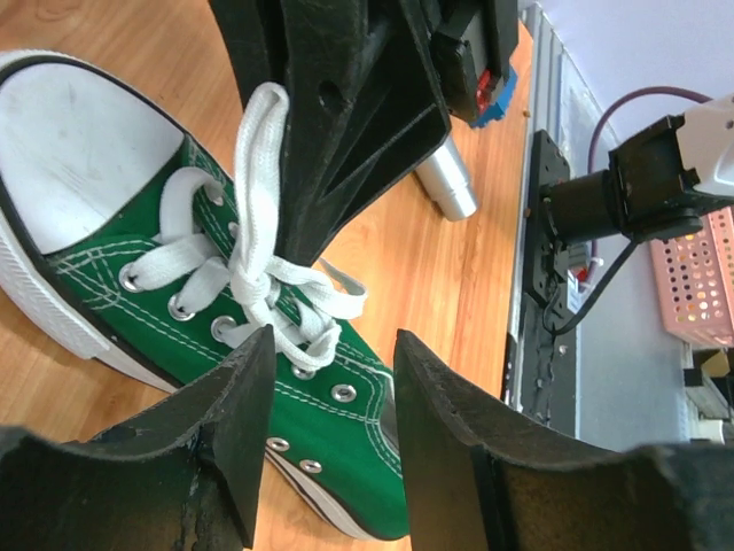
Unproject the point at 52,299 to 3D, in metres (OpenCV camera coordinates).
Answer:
(-0.098, 0.007, 0.148)

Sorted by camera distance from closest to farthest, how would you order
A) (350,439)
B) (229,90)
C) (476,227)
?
(350,439) < (229,90) < (476,227)

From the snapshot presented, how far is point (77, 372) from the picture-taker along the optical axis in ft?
0.567

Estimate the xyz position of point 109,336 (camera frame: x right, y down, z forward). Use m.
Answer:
(-0.085, 0.020, 0.158)

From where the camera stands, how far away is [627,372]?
0.606 meters

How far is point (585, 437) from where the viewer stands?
477 millimetres

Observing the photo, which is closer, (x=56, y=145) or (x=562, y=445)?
(x=562, y=445)

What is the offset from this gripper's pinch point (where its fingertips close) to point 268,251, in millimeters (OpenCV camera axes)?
(-20, -26, 1)

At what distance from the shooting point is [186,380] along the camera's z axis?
0.168 m

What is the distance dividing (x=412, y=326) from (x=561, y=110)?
1.424 feet

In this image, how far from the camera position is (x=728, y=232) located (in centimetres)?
80.3

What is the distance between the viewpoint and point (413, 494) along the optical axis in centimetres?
11.0

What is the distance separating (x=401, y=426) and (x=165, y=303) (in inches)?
3.37

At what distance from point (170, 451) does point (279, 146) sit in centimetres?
9.9

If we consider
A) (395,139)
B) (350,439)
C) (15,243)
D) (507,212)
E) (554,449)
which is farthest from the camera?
(507,212)

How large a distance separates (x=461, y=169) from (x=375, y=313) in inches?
4.93

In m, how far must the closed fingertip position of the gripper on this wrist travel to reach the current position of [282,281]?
0.034

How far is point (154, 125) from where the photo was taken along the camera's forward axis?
173 millimetres

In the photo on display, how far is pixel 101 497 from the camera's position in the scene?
4.4 cm

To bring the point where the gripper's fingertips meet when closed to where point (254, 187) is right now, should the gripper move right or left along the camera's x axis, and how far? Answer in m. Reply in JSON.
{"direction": "left", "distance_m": 0.022}

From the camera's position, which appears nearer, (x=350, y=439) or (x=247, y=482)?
(x=247, y=482)

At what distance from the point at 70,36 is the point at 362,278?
0.185m

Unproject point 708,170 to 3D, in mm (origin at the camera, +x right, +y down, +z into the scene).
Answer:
(248, -76, 373)

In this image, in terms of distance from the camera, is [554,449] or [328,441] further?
[328,441]

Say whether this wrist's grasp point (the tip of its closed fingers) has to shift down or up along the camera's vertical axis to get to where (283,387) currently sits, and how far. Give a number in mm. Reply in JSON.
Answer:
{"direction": "down", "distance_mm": 22}

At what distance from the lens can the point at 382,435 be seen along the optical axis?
0.674ft

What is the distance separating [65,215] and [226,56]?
0.482 feet
